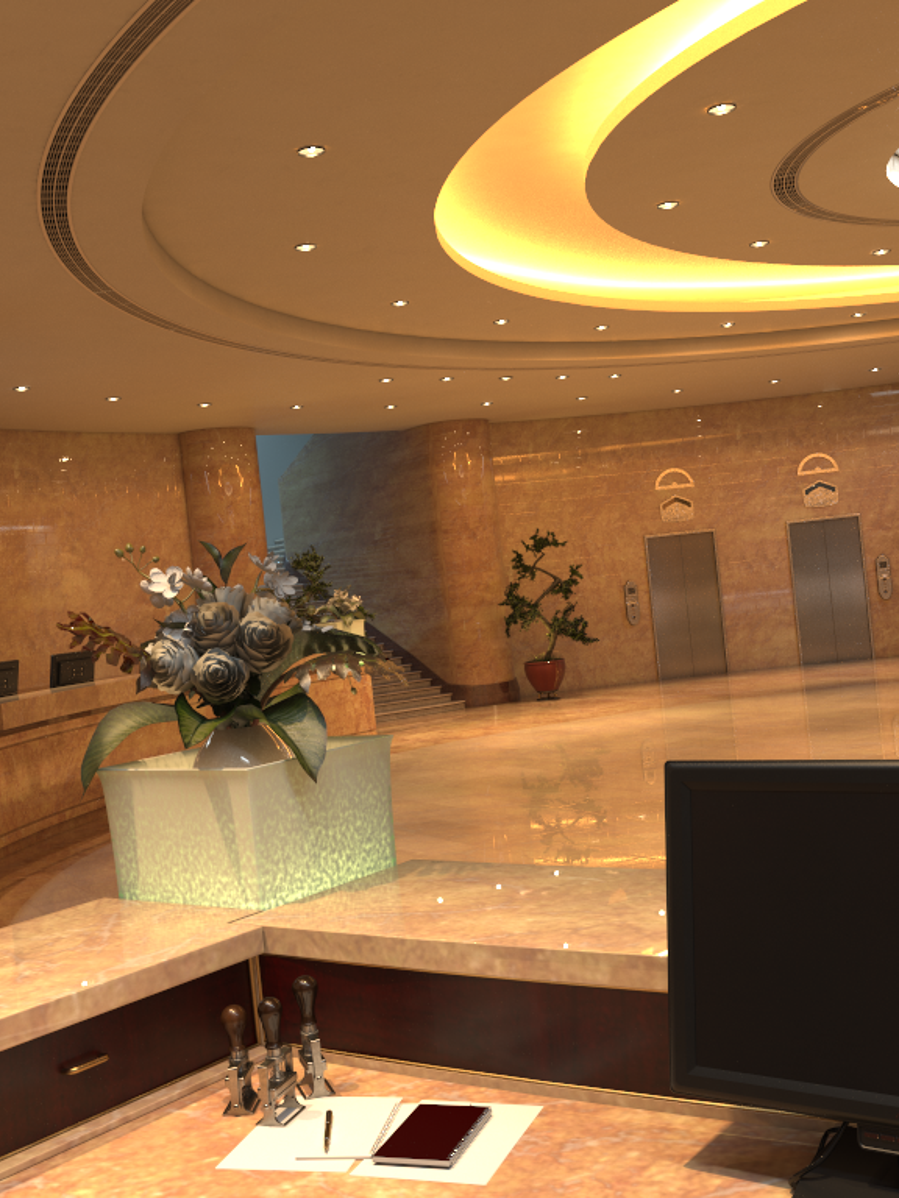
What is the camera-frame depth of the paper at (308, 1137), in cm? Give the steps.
Opposite edges: (218, 1167), (400, 1096)
Actual size across the line of sight ≈ 27.4 cm
Apparent size = sqrt((400 - 218)^2 + (1167 - 1096)^2) = 195 px
Focal length ≈ 1380 px
Distance = focal length * actual size / apparent size = 1380 * 27.4 / 195 = 193.9 cm
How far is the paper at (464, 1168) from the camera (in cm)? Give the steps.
Opposite edges: (375, 1177), (540, 1105)
Actual size across the line of sight ≈ 24.1 cm
Apparent size = sqrt((540 - 375)^2 + (1177 - 1105)^2) = 180 px
Distance = focal length * actual size / apparent size = 1380 * 24.1 / 180 = 184.8 cm
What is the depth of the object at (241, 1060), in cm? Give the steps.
Opposite edges: (237, 1004), (242, 1116)
Actual size across the line of sight ≈ 16.7 cm
Apparent size = sqrt((242 - 237)^2 + (1116 - 1004)^2) = 112 px
Distance = focal length * actual size / apparent size = 1380 * 16.7 / 112 = 205.8 cm
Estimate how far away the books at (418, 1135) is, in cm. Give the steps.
Opposite edges: (363, 1153), (488, 1107)
Actual size across the line of sight ≈ 18.3 cm
Apparent size = sqrt((488 - 363)^2 + (1153 - 1107)^2) = 133 px
Distance = focal length * actual size / apparent size = 1380 * 18.3 / 133 = 189.9 cm
